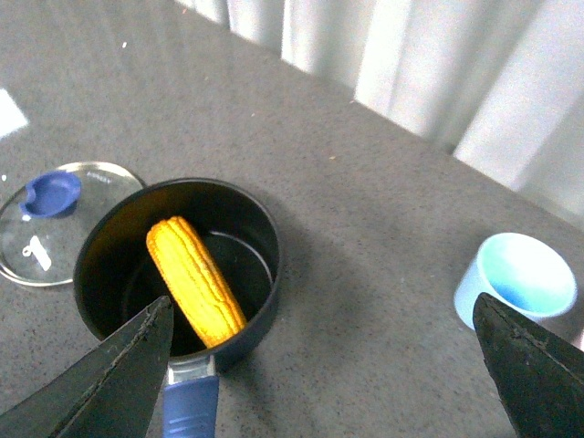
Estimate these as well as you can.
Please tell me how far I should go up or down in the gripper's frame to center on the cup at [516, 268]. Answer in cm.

Down 13.4 cm.

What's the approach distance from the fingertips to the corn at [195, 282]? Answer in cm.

Approximately 17.9 cm.

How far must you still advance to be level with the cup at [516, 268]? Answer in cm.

Approximately 19.3 cm.

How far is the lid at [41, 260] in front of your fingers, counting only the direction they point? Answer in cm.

Approximately 23.8 cm.

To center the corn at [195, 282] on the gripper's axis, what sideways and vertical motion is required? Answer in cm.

Left 9.5 cm, then down 13.9 cm.

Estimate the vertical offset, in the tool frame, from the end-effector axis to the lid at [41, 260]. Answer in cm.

Down 15.9 cm.

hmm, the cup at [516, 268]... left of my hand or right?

Right.

